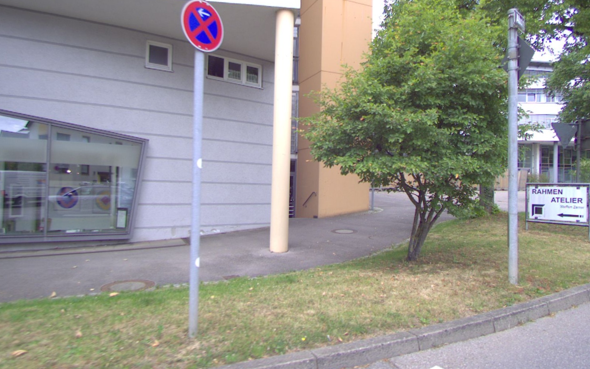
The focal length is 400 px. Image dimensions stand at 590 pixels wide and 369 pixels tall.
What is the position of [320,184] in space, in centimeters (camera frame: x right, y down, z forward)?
(95, 0, 1444)

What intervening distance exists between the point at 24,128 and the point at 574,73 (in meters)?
23.5

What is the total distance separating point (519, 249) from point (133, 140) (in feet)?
28.6

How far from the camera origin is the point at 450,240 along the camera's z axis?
8.31 m

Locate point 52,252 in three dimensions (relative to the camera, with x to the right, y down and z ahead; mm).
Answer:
(-5230, 1402, 8523)

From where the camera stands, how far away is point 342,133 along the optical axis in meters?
5.95

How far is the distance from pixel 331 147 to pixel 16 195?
952 centimetres

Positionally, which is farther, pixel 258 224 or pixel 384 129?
pixel 258 224

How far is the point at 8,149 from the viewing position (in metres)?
8.51

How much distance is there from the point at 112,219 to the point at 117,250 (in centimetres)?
156

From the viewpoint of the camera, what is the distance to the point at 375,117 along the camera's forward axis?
5288 millimetres

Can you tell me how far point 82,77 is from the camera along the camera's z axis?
936 centimetres

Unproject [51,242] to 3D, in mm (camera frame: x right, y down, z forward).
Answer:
(-5590, 1294, 9095)

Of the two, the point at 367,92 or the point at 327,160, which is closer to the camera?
the point at 367,92

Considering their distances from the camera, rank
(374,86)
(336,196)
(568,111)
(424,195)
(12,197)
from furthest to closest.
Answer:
1. (568,111)
2. (336,196)
3. (12,197)
4. (424,195)
5. (374,86)

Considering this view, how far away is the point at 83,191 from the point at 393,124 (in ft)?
32.6

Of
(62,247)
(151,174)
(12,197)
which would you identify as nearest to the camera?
(62,247)

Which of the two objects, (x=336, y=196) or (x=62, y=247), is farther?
(x=336, y=196)

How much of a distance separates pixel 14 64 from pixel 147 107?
2904mm

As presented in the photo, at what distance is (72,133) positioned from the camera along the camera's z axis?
928 centimetres

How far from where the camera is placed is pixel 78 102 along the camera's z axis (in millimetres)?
9330

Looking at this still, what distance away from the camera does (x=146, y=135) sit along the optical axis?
10.1 m

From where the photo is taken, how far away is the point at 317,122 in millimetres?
6783
